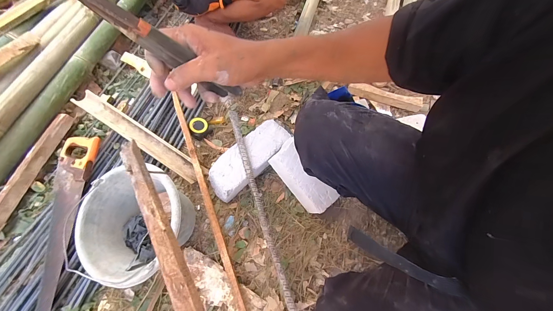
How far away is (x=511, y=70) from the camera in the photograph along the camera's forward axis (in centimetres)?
20.2

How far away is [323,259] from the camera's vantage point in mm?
640

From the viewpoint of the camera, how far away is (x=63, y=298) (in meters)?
0.60

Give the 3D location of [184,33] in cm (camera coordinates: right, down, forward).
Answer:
(-10.2, -13.6, 26.6)

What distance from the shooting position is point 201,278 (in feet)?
1.98

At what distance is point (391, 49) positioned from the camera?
0.32 meters

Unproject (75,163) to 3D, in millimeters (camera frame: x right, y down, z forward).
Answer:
(-592, 24, 706)

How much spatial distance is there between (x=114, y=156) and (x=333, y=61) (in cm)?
74.9

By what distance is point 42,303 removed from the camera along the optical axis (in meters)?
0.57

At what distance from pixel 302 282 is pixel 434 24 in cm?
59.4

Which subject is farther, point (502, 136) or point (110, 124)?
point (110, 124)

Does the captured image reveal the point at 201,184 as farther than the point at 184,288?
Yes

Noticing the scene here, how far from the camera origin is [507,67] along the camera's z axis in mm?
205

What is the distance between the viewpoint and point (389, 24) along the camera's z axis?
324 mm

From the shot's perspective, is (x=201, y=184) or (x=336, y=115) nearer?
(x=336, y=115)

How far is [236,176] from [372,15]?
1.00 m

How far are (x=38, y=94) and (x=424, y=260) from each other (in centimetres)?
113.2

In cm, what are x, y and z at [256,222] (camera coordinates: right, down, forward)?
(-5.6, 18.9, 67.8)

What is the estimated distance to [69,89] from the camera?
2.746 ft

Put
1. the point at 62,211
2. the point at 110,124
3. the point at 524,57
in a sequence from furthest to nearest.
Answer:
the point at 110,124 → the point at 62,211 → the point at 524,57

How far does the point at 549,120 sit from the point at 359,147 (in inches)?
9.44

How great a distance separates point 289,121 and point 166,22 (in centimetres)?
78.4

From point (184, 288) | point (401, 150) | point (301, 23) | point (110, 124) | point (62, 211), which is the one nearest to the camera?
point (184, 288)
